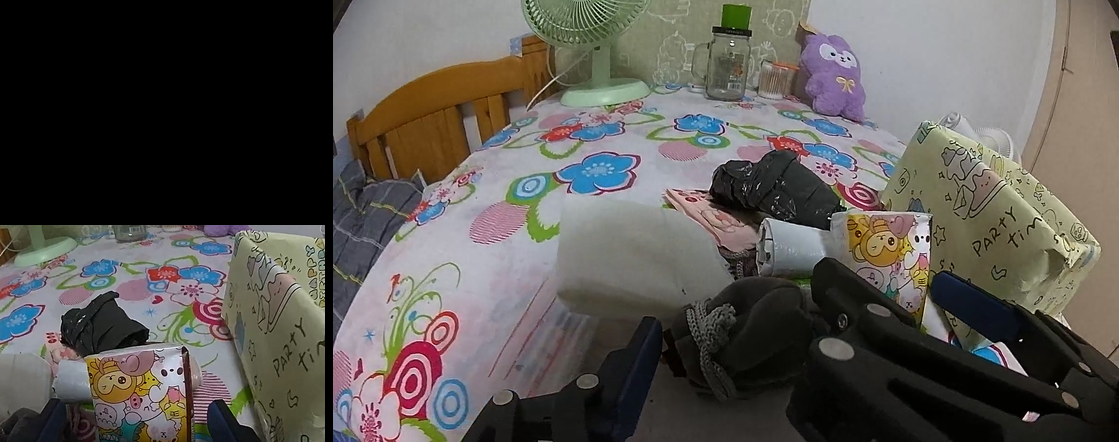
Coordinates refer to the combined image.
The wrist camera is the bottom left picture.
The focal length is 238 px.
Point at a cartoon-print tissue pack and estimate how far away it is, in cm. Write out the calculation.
Position in the image: (142, 412)
Endpoints: (97, 423), (193, 406)
Size in pixels = √((193 - 97)² + (423 - 406)²) = 97 px
Real size ≈ 4.9 cm
Distance = focal length × real size / size in pixels = 238 × 4.9 / 97 = 12.0 cm
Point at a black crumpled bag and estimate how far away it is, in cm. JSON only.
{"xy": [100, 324], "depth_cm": 17.6}
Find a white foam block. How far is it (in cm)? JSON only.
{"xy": [0, 385], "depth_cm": 15.4}
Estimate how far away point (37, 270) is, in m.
0.464
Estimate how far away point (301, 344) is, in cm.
8.4
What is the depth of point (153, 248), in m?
0.458
